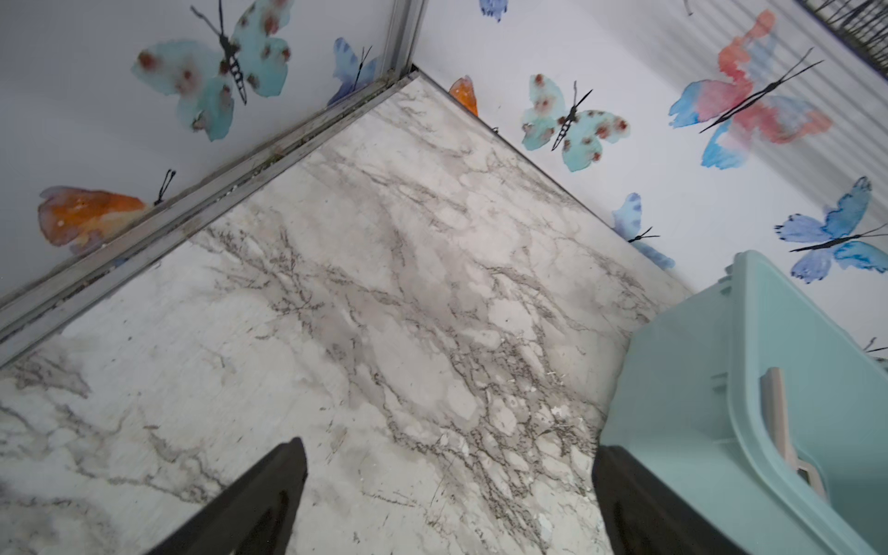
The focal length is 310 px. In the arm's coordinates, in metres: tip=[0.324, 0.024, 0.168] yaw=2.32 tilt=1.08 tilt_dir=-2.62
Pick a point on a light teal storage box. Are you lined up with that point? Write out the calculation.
Light teal storage box: at (686, 421)
Where the gripper would land if it went straight down: (358, 478)
Gap right in the image ~ 0.207 m
Gap up in the image ~ 0.033 m
Image right, in the arm's axes = (cos(yaw), sin(yaw)) = (cos(2.32), sin(2.32)) = (-0.681, 0.732)
Image up, in the arm's axes = (-sin(yaw), cos(yaw)) = (-0.732, -0.681)
Move = gap right * image right + gap up * image up = 0.207 * (-0.681, 0.732) + 0.033 * (-0.732, -0.681) = (-0.165, 0.129) m
Target = tip + move = (0.324, 0.024) + (-0.165, 0.129) = (0.159, 0.153) m
Length of the move = sqrt((-0.165)**2 + 0.129**2) = 0.209 m
Lined up (within 0.02 m)? 0.209 >= 0.02, so no
